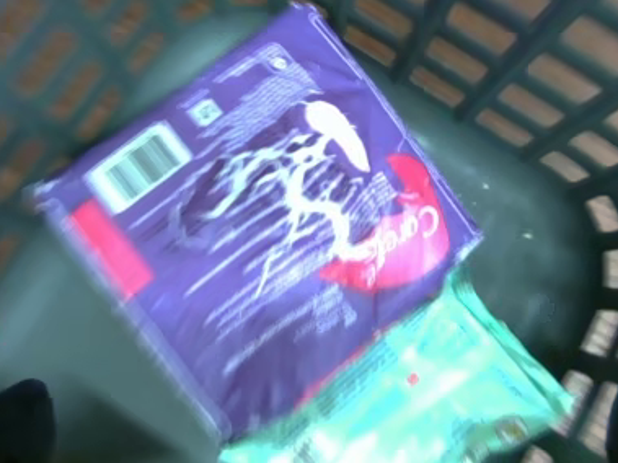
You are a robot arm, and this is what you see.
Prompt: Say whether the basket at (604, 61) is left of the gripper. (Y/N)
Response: N

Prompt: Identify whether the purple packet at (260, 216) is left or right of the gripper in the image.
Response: Left

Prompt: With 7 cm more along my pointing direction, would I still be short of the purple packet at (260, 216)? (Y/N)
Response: Y

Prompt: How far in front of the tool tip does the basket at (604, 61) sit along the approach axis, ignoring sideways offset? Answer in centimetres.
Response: About 10.7 cm

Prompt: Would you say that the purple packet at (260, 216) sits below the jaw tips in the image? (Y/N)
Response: N

